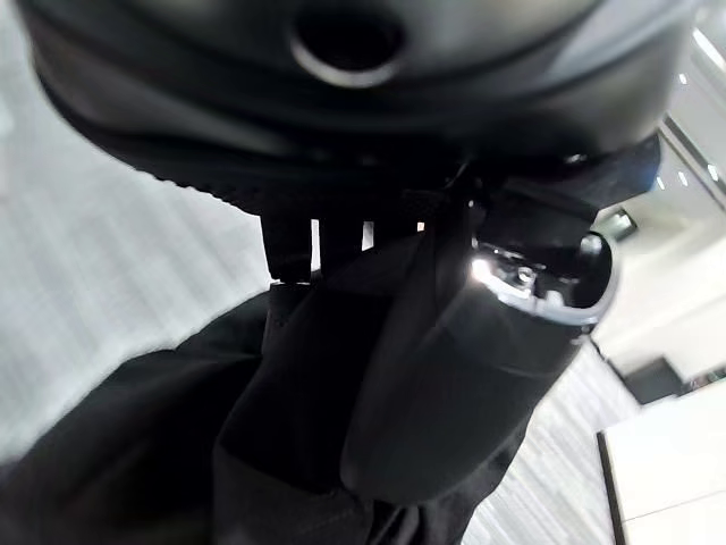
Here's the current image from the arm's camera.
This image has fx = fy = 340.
depth from camera for the surface at (28, 474)
Reply in plain English. Looks like 77 mm.
depth from camera for the surface at (550, 251)
Reply in plain English. Looks like 57 mm.
depth from camera for the surface at (77, 93)
Reply in plain English. Looks like 49 mm.
depth from camera for the surface at (149, 430)
Reply in plain English. Looks like 82 mm.
depth from camera for the surface at (531, 513)
Reply in plain English. Looks like 1099 mm.
depth from camera for the surface at (647, 529)
Reply in plain English. Looks like 1335 mm.
If I drew a straight line from the surface at (28, 474) to the surface at (531, 513), how long would it be? Reply in plain English. About 1353 mm, straight-line.
